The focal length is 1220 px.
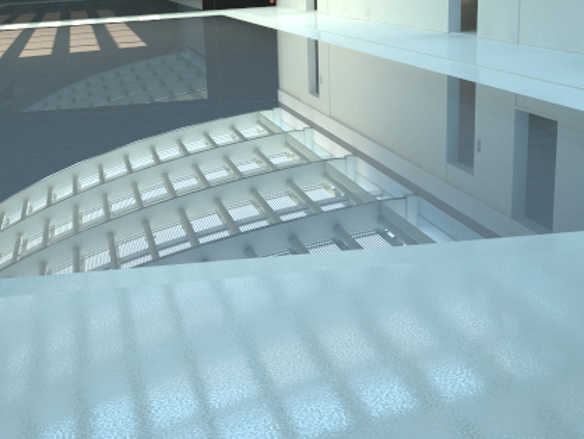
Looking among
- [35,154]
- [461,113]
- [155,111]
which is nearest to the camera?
[35,154]

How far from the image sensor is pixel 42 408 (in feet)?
13.8

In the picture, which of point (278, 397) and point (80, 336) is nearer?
point (278, 397)

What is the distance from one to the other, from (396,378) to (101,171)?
588 centimetres

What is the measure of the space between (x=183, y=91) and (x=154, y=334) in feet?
36.8

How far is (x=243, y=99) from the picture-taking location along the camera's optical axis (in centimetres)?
1467

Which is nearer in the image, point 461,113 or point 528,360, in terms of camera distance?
point 528,360

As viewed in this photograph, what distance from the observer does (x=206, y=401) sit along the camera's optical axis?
4.22 meters

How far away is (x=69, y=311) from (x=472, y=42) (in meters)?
16.4

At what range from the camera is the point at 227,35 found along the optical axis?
28436mm

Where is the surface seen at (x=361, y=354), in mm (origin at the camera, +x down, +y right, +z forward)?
(514, 267, 4698)

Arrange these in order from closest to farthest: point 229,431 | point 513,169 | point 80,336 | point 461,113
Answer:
point 229,431 → point 80,336 → point 513,169 → point 461,113

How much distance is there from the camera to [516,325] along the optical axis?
5.01 meters

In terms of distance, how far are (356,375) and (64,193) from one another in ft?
16.1

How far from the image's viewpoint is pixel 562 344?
4.72 metres

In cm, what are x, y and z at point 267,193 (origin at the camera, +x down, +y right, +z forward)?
(-16, -17, 852)

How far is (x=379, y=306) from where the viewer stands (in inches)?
211

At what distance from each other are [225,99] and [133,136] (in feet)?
9.81

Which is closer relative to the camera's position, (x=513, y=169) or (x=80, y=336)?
(x=80, y=336)

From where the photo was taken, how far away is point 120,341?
5.00m

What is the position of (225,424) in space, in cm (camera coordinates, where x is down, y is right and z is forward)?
(67, -22, 400)

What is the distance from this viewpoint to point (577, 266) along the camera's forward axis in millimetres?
5927

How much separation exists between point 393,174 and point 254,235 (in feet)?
6.99
